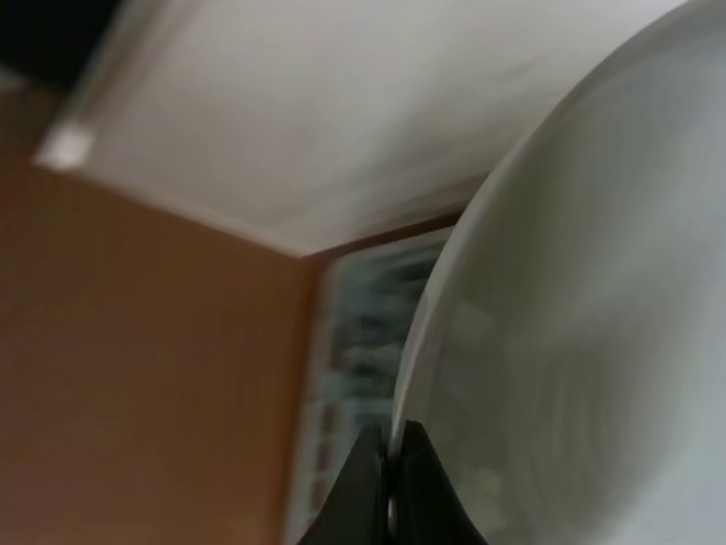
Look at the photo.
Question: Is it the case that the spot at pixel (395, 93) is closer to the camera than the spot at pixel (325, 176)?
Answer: Yep

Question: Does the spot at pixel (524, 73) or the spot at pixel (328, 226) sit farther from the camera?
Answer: The spot at pixel (328, 226)

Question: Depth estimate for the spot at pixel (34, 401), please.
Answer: ~58.3 centimeters

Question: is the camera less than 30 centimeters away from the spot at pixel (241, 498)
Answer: Nope

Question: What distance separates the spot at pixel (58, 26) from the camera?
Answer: ~46.8 centimeters

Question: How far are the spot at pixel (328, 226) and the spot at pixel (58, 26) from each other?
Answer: ~36.8 centimeters

